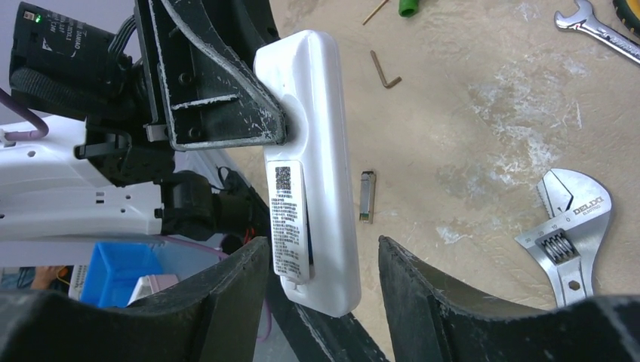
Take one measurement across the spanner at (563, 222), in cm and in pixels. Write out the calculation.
Actual size ≈ 8.3 cm
Opposite edges: (550, 282), (576, 172)
Size in pixels = √((576 − 550)² + (282 − 172)²) = 113 px
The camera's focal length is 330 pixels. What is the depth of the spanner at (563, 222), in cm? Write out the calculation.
Depth = focal length × actual size ÷ size in pixels = 330 × 8.3 ÷ 113 = 24.2 cm
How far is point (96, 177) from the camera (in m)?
0.30
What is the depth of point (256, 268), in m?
0.12
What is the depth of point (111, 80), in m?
0.23
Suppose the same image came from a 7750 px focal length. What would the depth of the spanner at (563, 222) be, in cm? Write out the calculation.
Depth = focal length × actual size ÷ size in pixels = 7750 × 8.3 ÷ 113 = 569.2 cm
